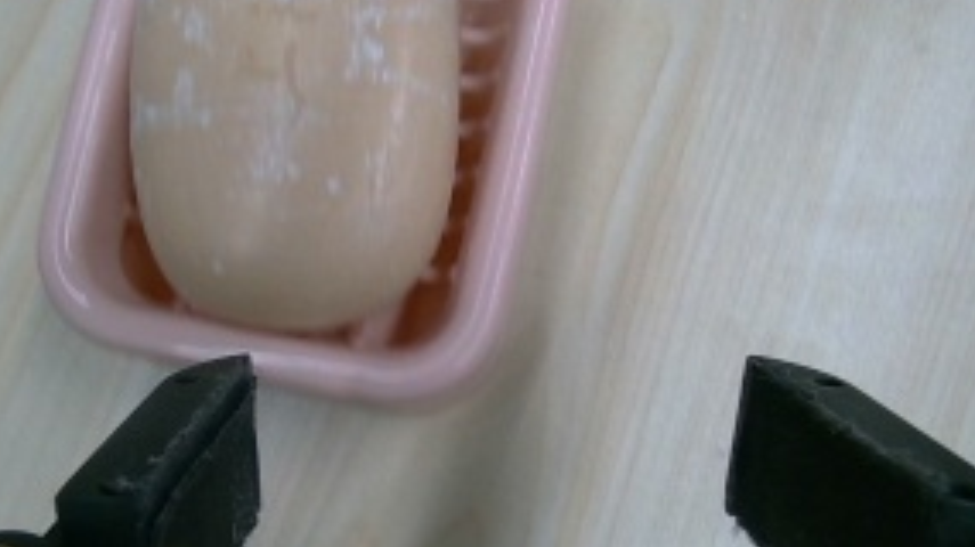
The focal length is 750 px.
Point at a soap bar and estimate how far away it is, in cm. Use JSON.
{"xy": [292, 59], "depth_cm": 12.0}
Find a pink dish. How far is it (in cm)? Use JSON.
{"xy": [408, 357], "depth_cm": 12.6}
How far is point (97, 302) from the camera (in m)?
0.13
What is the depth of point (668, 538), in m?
0.15
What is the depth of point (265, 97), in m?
0.12
